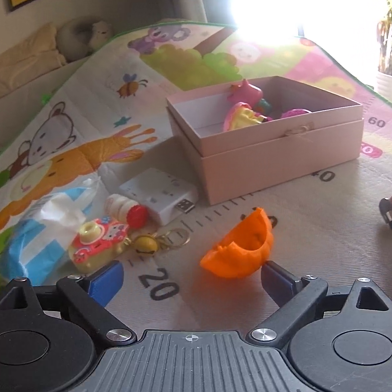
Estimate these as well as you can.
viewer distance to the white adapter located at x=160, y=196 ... 22.9cm.
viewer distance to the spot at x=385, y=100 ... 33.0cm.
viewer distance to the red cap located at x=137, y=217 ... 21.5cm.
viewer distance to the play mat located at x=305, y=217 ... 19.9cm.
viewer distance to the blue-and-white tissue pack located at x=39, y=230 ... 16.9cm.
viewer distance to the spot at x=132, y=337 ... 6.0cm.
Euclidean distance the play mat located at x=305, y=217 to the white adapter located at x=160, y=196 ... 13.3cm.
